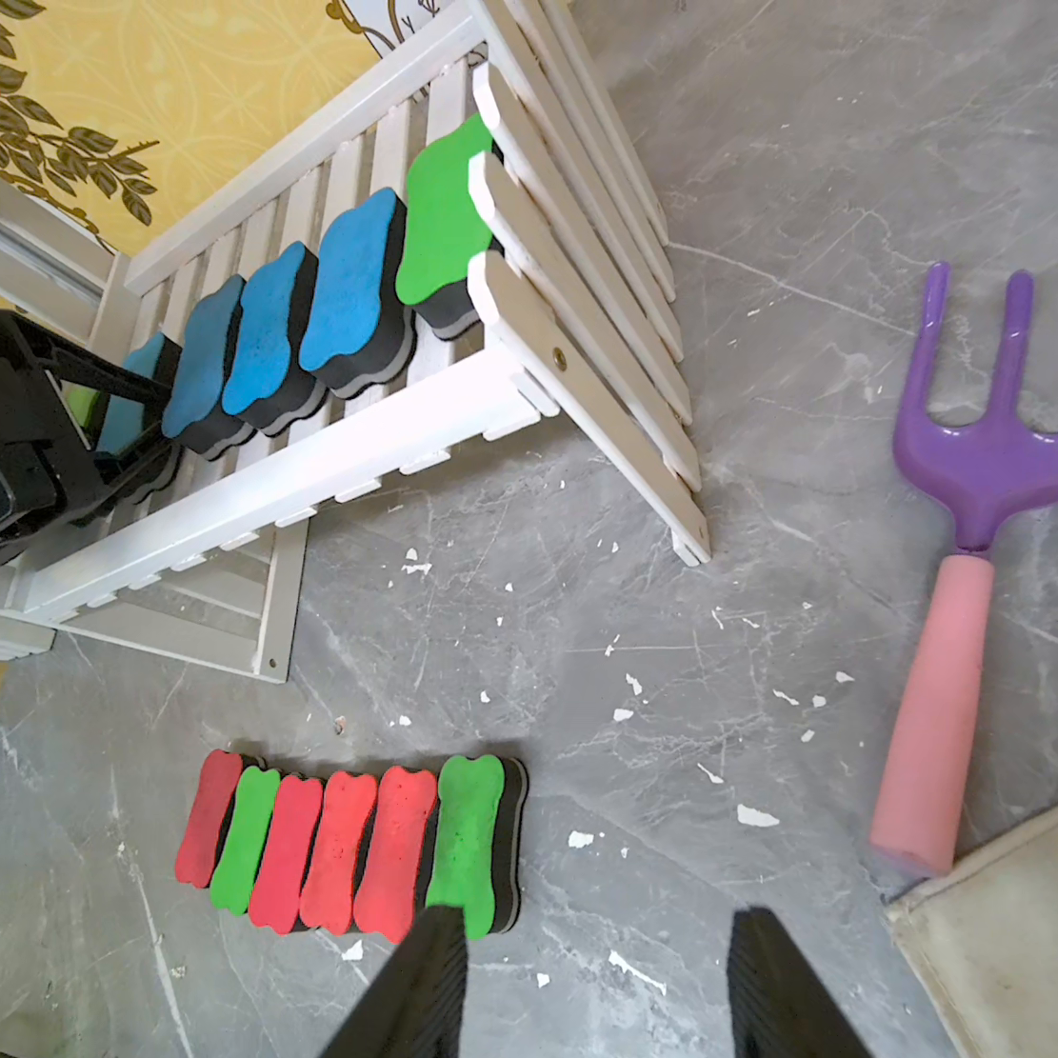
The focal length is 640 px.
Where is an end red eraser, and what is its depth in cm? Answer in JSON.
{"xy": [225, 764], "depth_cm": 38.1}
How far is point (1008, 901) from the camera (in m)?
0.203
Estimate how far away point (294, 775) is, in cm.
35.3
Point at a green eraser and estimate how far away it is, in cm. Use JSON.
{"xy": [231, 887], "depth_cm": 34.7}
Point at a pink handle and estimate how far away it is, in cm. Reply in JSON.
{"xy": [936, 724], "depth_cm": 21.8}
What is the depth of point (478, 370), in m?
0.188
